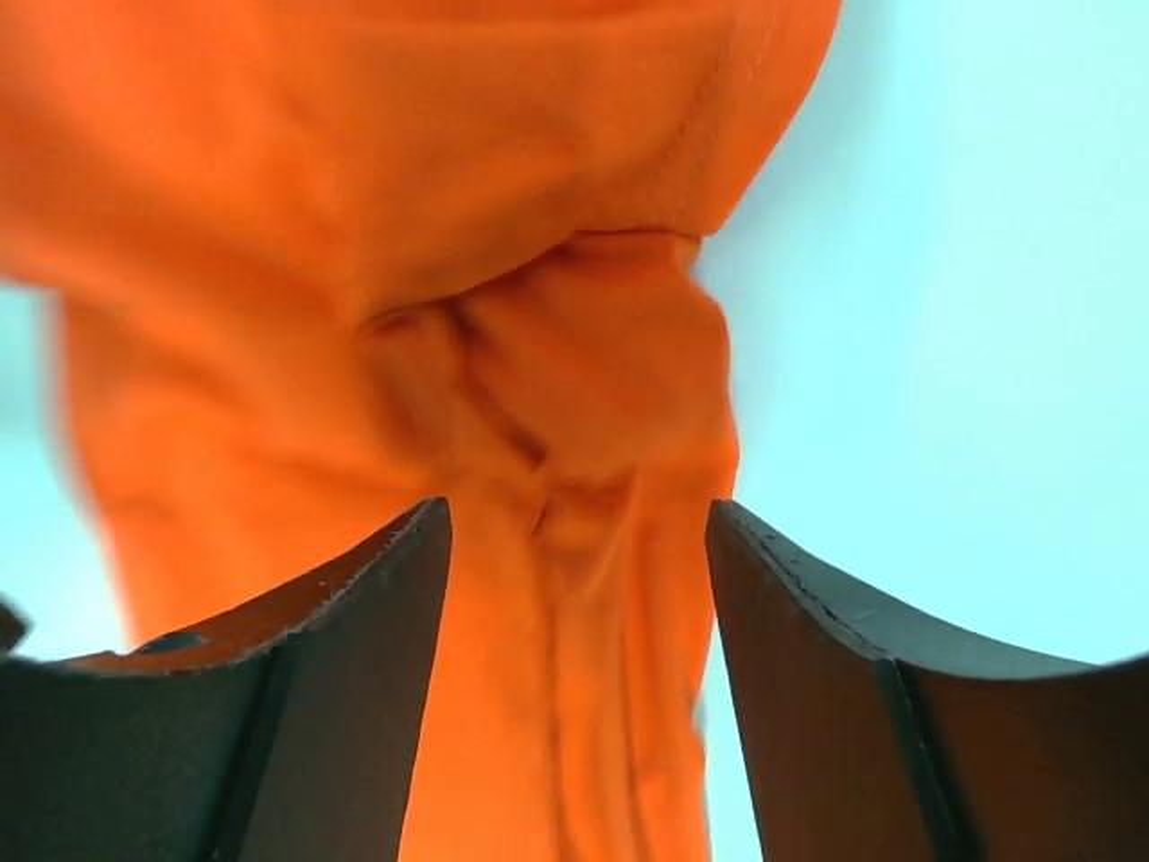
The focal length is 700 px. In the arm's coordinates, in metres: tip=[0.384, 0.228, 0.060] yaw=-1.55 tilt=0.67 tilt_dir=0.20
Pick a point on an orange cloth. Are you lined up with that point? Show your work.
Orange cloth: at (368, 246)
Where the gripper would land if it went straight down: (585, 481)
Gap right in the image ≈ -0.048 m
Gap up in the image ≈ 0.056 m
Image right, in the arm's axes = (cos(yaw), sin(yaw)) = (cos(-1.55), sin(-1.55)) = (0.021, -1.000)
Image up, in the arm's axes = (-sin(yaw), cos(yaw)) = (1.000, 0.021)
Move = gap right × image right + gap up × image up = -0.048 × (0.021, -1.000) + 0.056 × (1.000, 0.021) = (0.055, 0.049) m
New position = tip + move = (0.384, 0.228) + (0.055, 0.049) = (0.439, 0.277) m
Distance to move = √(0.055² + 0.049²) = 0.074 m
Lined up (within 0.02 m)? 0.074 ≥ 0.02, so no
